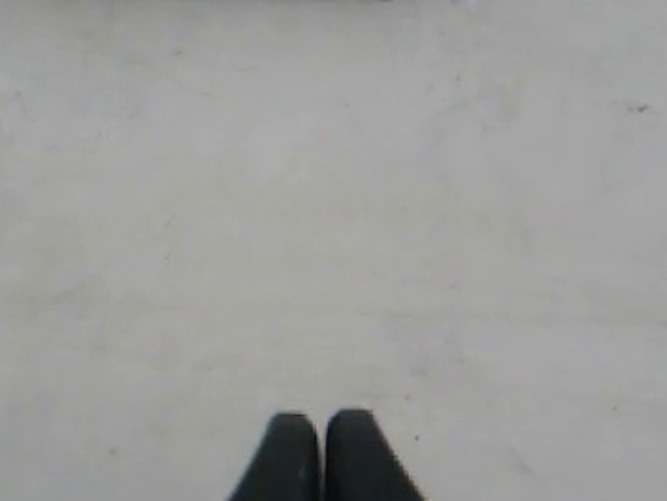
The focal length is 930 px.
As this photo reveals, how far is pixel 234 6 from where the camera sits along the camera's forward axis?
331 mm

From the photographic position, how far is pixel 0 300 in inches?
12.60

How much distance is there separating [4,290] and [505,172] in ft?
0.57

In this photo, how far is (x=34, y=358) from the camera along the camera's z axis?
1.031 feet

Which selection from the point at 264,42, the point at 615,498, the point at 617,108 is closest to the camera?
the point at 615,498

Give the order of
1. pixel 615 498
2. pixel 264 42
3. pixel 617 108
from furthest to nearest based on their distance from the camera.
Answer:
pixel 264 42
pixel 617 108
pixel 615 498

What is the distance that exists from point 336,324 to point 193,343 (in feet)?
0.16

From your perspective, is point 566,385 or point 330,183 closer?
point 566,385

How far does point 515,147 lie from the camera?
30.9 cm

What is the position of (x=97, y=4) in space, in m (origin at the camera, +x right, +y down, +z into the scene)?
(-0.087, -0.090, 0.338)

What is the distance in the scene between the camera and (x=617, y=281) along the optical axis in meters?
0.30

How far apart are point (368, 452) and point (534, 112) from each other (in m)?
0.23

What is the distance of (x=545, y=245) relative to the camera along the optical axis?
11.85 inches

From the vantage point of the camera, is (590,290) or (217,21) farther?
(217,21)

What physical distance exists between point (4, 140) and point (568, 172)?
0.645 ft

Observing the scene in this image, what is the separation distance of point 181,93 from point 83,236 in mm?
61

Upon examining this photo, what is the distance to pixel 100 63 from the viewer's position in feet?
1.09

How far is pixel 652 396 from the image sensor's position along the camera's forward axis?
0.945ft

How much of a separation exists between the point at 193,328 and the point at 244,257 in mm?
29

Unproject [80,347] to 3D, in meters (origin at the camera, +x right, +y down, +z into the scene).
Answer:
(-0.085, 0.032, 0.313)

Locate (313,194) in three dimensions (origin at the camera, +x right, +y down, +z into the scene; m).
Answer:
(-0.007, -0.019, 0.314)

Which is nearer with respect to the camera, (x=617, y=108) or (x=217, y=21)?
(x=617, y=108)

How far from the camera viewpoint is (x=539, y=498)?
28.6 cm
